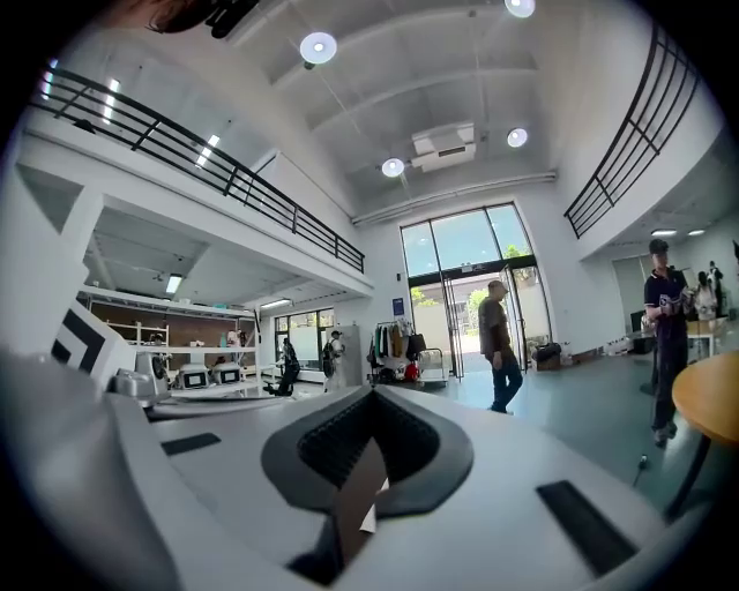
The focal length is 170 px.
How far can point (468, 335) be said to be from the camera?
4082 mm

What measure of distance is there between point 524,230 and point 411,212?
330.6 cm

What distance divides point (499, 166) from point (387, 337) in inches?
232.92

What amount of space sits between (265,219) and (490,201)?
5.56 meters

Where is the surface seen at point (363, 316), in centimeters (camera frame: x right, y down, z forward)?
(-28.2, 45.6, 495.2)

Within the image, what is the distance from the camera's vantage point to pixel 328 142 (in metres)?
3.46

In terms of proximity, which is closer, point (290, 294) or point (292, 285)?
point (292, 285)

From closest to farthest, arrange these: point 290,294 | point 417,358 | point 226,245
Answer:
point 226,245
point 417,358
point 290,294

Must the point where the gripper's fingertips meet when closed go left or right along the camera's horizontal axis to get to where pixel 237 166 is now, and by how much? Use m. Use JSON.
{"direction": "left", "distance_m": 1.945}

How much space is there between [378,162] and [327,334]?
5179mm

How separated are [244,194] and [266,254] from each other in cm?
135.7

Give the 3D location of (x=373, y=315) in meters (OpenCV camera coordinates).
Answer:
(0.014, 0.412, 4.822)

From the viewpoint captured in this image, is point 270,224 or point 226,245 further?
point 270,224

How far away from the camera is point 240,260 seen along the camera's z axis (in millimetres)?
2550

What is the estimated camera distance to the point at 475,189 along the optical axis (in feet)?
12.93

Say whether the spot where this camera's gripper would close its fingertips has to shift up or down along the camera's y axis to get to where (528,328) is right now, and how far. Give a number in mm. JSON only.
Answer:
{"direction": "down", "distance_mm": 614}

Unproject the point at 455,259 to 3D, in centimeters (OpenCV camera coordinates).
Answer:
(226.3, -114.9, 447.7)

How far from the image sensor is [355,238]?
205.78 inches

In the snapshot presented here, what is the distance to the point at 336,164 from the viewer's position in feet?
13.58

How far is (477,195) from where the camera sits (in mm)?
4209

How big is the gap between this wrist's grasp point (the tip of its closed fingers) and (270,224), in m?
2.62

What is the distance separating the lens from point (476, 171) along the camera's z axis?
4.01 m

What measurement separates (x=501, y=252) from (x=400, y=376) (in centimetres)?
415.8

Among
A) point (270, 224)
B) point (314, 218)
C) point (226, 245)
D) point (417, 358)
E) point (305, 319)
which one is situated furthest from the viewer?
point (305, 319)

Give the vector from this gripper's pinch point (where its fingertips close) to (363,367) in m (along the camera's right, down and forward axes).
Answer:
(-0.265, 1.781, 4.518)

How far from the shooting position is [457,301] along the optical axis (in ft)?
14.20

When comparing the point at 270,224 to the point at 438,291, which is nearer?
the point at 270,224
